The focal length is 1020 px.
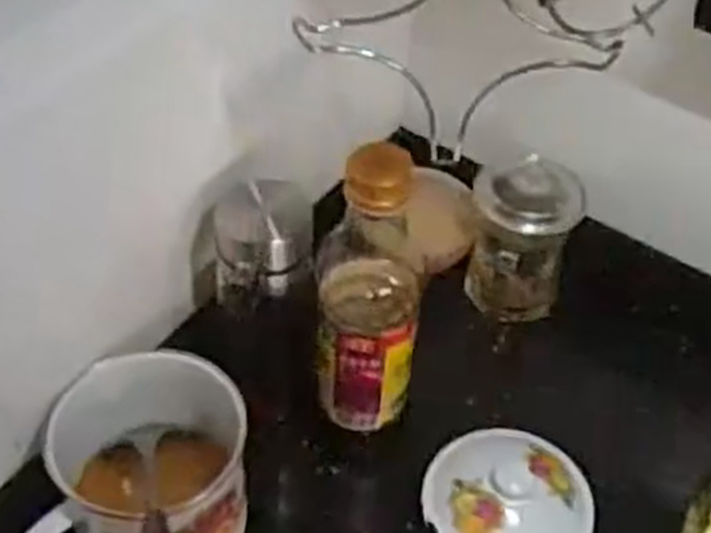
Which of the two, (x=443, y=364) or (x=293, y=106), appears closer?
(x=293, y=106)

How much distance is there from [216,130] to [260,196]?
51 mm

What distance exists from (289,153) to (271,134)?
2.4 centimetres

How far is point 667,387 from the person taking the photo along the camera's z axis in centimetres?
81.5

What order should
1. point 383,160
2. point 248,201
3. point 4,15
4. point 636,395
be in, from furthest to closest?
point 636,395 > point 248,201 > point 383,160 > point 4,15

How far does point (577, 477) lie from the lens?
74.3 cm

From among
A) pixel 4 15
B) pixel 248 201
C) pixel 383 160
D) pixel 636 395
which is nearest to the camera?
pixel 4 15

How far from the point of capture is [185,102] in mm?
638

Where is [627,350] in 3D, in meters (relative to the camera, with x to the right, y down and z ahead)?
(0.221, 0.068, 0.823)

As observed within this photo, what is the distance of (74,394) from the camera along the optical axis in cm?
64.0

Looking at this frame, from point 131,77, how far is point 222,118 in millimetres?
86

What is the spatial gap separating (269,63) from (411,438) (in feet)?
1.09

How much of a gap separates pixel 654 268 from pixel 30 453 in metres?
0.49

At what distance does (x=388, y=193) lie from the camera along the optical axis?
1.999ft

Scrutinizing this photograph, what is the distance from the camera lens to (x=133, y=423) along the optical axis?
0.69 m

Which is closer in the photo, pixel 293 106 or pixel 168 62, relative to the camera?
pixel 168 62

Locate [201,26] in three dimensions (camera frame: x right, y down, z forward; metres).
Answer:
(-0.092, -0.143, 0.616)

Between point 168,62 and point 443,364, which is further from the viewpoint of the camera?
point 443,364

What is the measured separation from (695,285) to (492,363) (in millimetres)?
174

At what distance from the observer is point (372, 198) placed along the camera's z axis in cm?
60.9

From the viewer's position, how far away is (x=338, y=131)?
2.431 ft

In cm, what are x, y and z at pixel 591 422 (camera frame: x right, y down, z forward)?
(19.2, 12.7, 82.8)

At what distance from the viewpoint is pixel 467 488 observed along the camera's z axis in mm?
726
